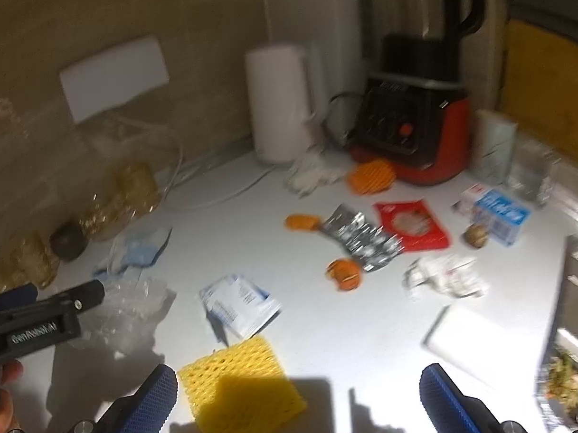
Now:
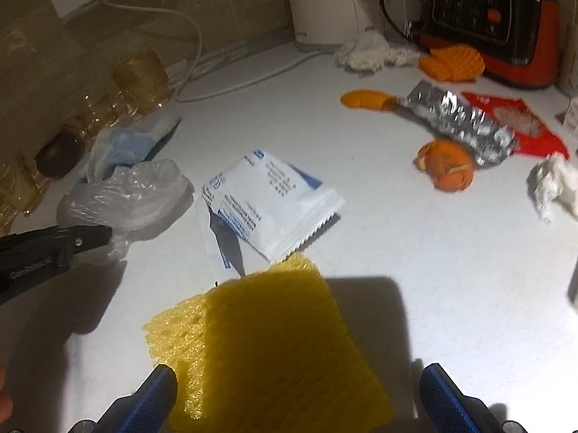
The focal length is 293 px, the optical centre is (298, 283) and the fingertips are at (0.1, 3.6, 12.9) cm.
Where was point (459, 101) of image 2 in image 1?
[366, 218]
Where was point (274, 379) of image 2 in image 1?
[248, 393]
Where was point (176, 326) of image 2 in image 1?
[193, 372]
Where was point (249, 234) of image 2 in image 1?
[230, 323]
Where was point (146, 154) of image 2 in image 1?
[152, 259]
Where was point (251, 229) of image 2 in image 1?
[231, 321]
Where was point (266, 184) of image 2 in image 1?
[239, 296]
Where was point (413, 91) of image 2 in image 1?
[334, 214]
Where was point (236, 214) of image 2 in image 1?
[223, 312]
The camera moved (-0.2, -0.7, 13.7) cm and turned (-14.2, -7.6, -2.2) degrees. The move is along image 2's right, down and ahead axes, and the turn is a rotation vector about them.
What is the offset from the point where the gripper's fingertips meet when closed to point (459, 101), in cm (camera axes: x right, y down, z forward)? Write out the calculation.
In image 1: (366, 218)
Lens distortion: too large to triangulate
Depth: about 19.2 cm
Right of the camera: about 14.3 cm
Down from the camera: about -16.1 cm
From the fingertips = (right, down, depth) - fingertips = (14.3, -16.1, 19.2) - (0.1, 3.6, 12.9) = (14.2, -19.7, 6.3) cm
Between the fingers? no
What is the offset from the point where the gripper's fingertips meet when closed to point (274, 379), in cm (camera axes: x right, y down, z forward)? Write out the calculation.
In image 1: (248, 393)
Lens distortion: too large to triangulate
Depth: about 11.1 cm
Right of the camera: about -0.9 cm
Down from the camera: about 3.8 cm
From the fingertips = (right, down, depth) - fingertips = (-0.9, 3.8, 11.1) - (0.1, 3.6, 12.9) = (-1.0, 0.2, -1.8) cm
Between the fingers? yes
